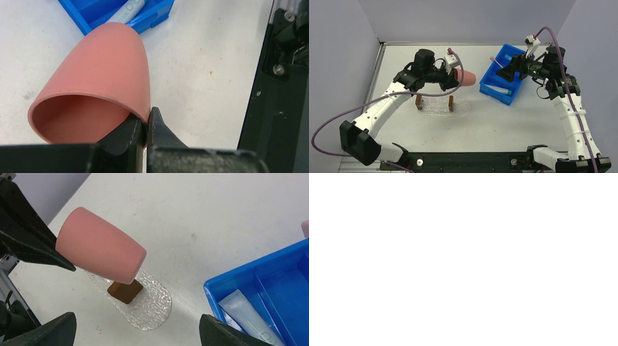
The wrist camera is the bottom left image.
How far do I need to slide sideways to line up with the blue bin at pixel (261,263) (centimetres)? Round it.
From here, 20 centimetres right.
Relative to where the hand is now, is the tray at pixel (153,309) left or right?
The answer is right.
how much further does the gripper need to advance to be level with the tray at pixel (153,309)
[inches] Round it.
Estimated 8 inches.
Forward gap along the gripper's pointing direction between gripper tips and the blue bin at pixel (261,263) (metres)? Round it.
The blue bin at pixel (261,263): 0.19 metres.
